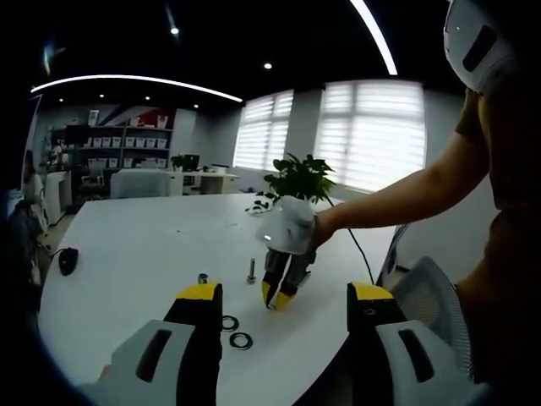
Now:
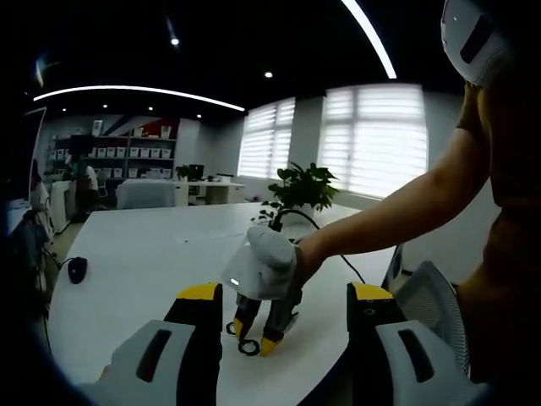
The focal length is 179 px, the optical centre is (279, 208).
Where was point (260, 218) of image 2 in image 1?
[255, 209]
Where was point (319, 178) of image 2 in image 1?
[316, 170]
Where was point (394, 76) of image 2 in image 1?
[395, 73]
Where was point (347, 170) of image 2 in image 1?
[343, 164]
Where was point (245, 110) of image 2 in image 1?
[243, 101]
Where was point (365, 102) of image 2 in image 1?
[364, 97]
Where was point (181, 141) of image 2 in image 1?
[177, 131]
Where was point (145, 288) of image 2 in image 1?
[138, 280]
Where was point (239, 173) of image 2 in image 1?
[235, 164]
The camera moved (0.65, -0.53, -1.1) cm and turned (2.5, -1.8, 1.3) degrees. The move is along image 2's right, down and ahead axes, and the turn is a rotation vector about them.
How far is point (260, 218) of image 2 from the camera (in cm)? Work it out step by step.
Same point in image 1: (255, 209)
Lens distortion: small
With the camera's turn undone = (255, 209) rotated by (-2.5, 1.8, -1.3) degrees = (261, 217)
Disparity in x = 261 - 260 = 1 px, too small to triangulate
Depth ~ 100.2 cm
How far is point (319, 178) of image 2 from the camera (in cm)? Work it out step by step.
Same point in image 1: (316, 170)
Lens distortion: small
With the camera's turn undone = (316, 170) rotated by (-2.5, 1.8, -1.3) degrees = (321, 177)
Disparity in x = 321 - 319 = 2 px, too small to triangulate
Depth ~ 104.5 cm
